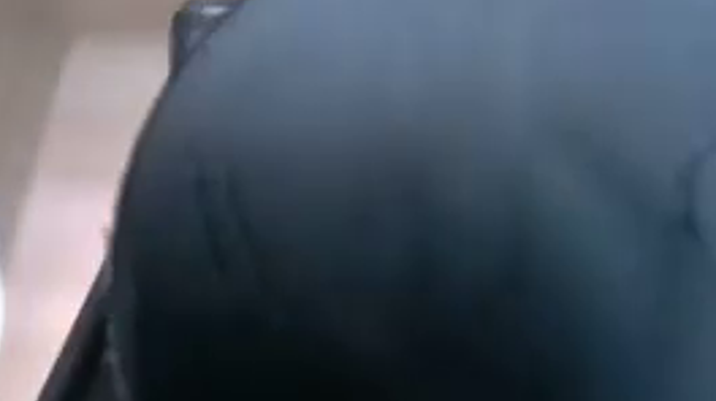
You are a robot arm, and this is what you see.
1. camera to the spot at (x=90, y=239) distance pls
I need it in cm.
76.9 cm
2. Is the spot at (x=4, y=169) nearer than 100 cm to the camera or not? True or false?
True
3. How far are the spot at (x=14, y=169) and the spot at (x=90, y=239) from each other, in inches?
4.2 in
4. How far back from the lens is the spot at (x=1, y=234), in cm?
75.4 cm
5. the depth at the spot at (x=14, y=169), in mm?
796 mm
